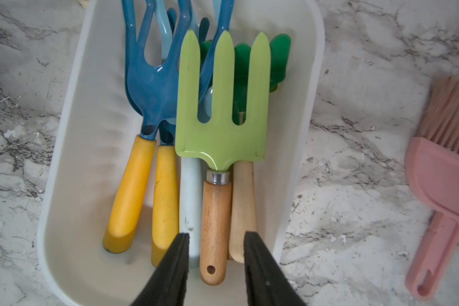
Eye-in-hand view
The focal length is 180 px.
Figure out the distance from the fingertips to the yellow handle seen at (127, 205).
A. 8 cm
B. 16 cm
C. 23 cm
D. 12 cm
A. 8 cm
